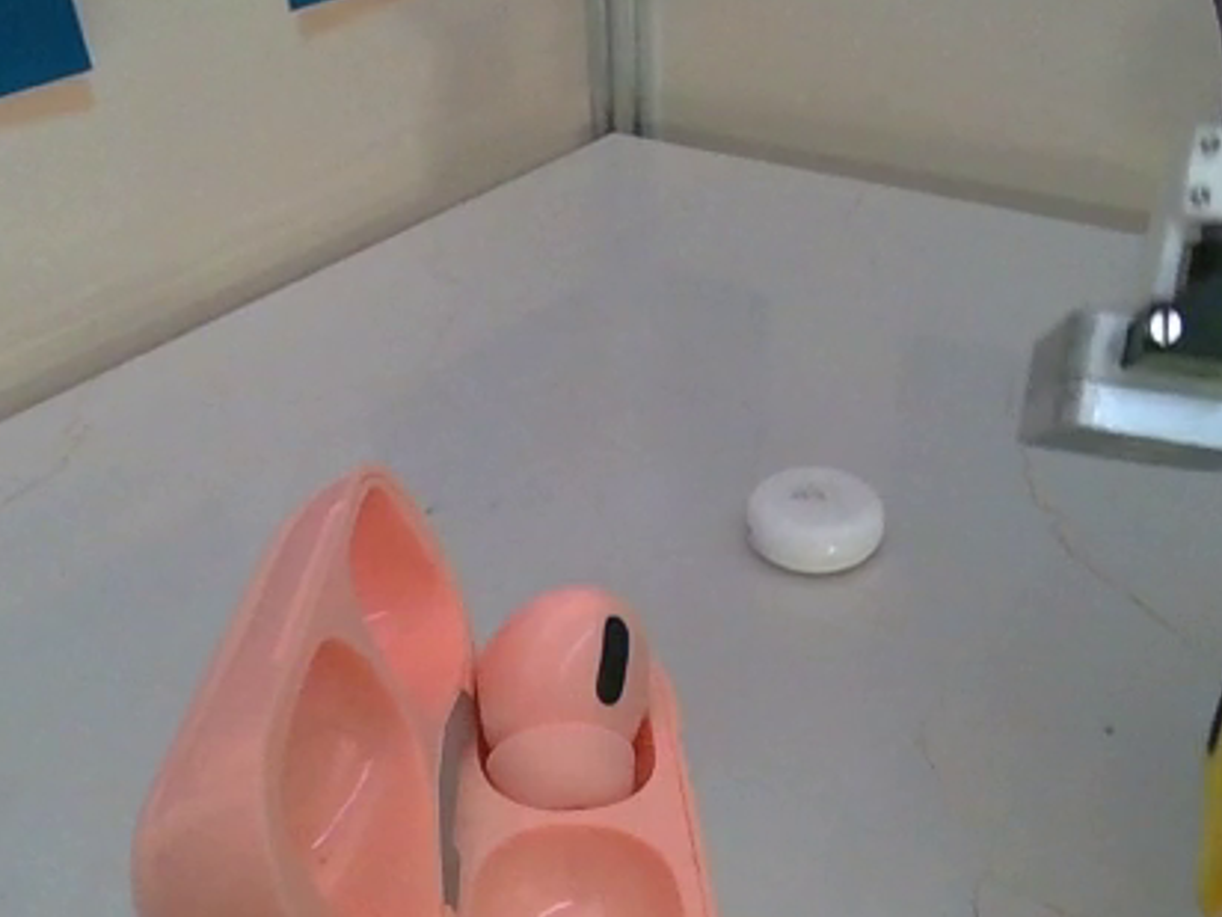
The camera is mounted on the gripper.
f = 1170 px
### A tool is carried from the seated earbud near (567, 669) straight over to the lid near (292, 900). Does it head left or right in the picture?
Left.

### If things can only be pushed rightward in the camera's view, which of the seated earbud near (567, 669) or the lid should be pushed to widen the gap between them?
The seated earbud.

### Of the lid and the seated earbud near (567, 669), is the lid the one that isn't nearer the camera?
No.

### Which of the lid or the seated earbud near (567, 669) could a straight wire from the camera reach using the shorter length?
The lid.

